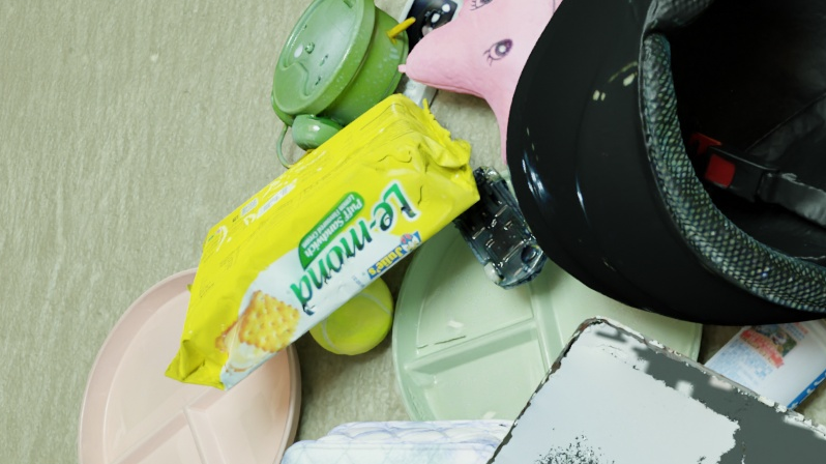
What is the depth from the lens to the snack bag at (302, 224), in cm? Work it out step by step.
Edges: (165, 372), (466, 142)
True size parallel to the image plane ≈ 26.8 cm
Apparent size = √((466 − 165)² + (372 − 142)²) = 379 px
Focal length ≈ 950 px
Distance from the camera = focal length × true size ÷ apparent size = 950 × 26.8 ÷ 379 = 67.2 cm
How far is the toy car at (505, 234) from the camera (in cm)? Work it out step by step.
Edges: (473, 170), (533, 278)
True size parallel to the image plane ≈ 8.4 cm
Apparent size = √((533 − 473)² + (278 − 170)²) = 124 px
Distance from the camera = focal length × true size ÷ apparent size = 950 × 8.4 ÷ 124 = 64.4 cm
